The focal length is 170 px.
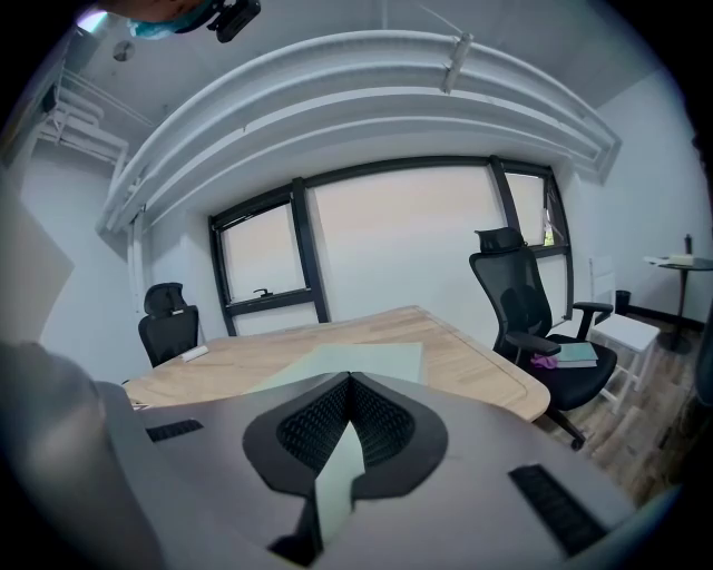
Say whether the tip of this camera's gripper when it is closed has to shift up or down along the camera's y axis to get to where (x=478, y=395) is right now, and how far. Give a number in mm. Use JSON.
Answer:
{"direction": "down", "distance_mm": 126}

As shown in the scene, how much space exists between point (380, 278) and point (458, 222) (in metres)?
0.73

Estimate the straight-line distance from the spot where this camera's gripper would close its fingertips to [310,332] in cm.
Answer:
69.7

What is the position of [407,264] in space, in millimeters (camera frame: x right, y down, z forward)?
(364, -152, 1137)

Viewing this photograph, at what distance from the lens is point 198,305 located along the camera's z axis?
98.5cm

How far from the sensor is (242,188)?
999mm

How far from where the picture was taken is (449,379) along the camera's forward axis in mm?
272

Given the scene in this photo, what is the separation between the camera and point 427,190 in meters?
1.09

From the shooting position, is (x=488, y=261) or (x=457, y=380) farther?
(x=488, y=261)

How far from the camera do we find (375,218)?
1.13 metres

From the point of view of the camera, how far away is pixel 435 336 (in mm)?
460

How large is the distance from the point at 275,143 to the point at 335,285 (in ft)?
3.50

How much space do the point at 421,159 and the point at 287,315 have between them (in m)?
1.55

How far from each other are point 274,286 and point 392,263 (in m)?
0.90

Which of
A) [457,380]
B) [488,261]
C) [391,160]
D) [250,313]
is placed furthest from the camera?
[250,313]

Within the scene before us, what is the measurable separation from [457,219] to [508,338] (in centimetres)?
90.8

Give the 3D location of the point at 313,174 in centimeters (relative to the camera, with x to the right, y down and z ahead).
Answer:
(-30.1, -81.8, 107.8)

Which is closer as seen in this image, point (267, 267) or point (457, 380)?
point (457, 380)

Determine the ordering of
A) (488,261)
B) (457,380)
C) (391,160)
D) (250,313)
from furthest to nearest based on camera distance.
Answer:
(250,313) → (391,160) → (488,261) → (457,380)

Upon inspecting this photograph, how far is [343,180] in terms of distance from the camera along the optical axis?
1.13 meters

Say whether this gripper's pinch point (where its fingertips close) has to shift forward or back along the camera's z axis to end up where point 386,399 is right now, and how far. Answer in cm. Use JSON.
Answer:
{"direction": "back", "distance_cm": 3.3}

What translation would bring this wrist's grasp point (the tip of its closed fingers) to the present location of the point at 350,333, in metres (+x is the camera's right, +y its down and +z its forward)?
(-0.011, 0.131, 0.534)

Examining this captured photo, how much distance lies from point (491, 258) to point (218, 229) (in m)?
1.98

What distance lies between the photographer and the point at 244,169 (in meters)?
0.87

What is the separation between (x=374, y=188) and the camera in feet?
3.67

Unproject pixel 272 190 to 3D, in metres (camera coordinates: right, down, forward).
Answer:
(-0.633, -0.733, 1.118)

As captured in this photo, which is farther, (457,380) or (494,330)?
(494,330)
